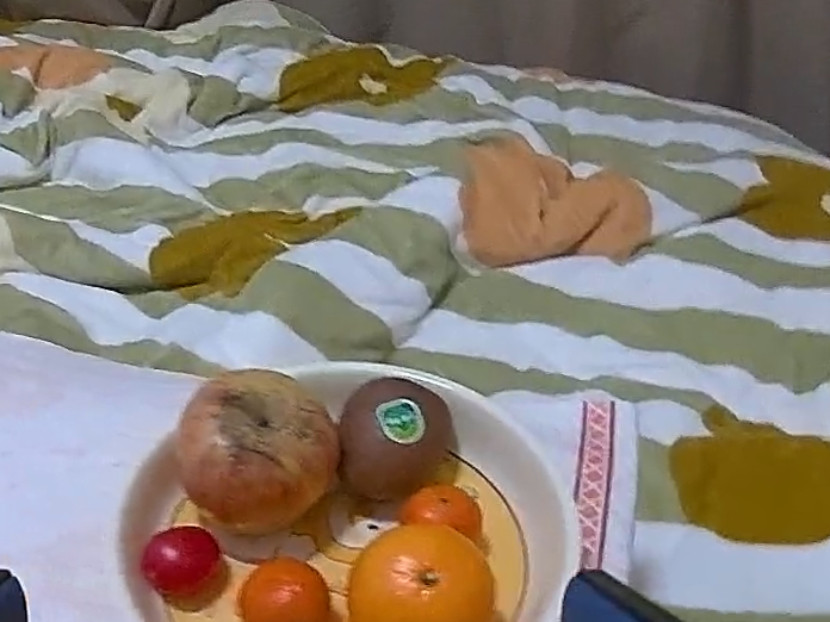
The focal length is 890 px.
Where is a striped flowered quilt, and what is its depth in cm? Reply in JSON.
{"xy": [278, 210], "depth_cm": 99.0}
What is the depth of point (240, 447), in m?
0.363
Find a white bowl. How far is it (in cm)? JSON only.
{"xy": [555, 546], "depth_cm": 36.2}
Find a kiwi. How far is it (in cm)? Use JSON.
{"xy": [395, 436], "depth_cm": 39.2}
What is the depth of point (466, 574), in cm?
32.4
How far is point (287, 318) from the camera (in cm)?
76.1
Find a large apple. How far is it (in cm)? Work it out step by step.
Pixel: (254, 448)
Opposite edges: (196, 393), (312, 509)
Size in the image = √((312 − 196)² + (509 − 393)²) = 164 px
Actual size ≈ 7.0 cm
Depth = focal length × actual size ÷ size in the image = 890 × 7.0 ÷ 164 = 38.0 cm
